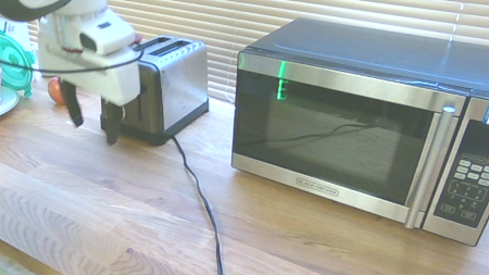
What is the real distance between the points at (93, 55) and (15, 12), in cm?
12.2
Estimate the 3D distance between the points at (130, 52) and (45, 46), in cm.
16.8
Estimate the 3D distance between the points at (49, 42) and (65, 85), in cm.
7.2
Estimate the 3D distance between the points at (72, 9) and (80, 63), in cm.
9.2
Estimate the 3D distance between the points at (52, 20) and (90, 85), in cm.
10.7
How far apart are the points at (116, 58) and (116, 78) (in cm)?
2.8
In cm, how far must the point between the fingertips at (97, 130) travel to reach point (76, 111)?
4.9
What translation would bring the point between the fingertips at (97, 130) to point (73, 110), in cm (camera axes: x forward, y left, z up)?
-0.4, 3.9, 3.5
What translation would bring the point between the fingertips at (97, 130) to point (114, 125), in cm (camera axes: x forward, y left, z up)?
-5.0, -3.9, 0.7
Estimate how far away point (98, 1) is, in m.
0.580
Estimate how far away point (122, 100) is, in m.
0.615
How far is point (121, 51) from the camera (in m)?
0.591
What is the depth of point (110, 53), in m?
0.582
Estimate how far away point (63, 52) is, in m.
0.657
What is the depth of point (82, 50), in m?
0.613
